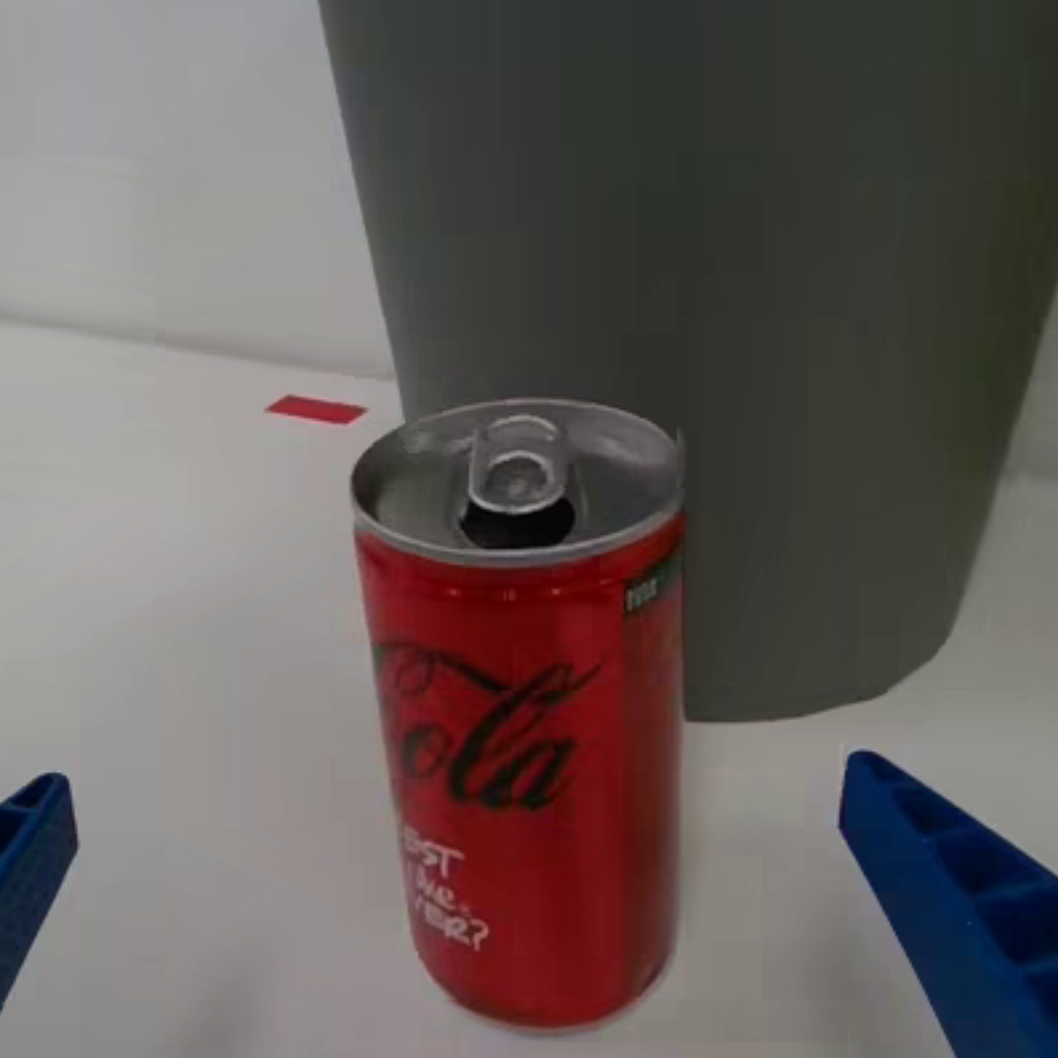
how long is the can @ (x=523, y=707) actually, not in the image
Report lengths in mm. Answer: 112 mm
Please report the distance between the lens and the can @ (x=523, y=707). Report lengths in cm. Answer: 15.2 cm
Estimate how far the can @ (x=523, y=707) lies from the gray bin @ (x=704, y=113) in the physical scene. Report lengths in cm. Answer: 11.0 cm
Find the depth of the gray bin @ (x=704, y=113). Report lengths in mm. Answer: 186 mm
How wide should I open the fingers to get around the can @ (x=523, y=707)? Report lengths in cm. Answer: 5.0 cm
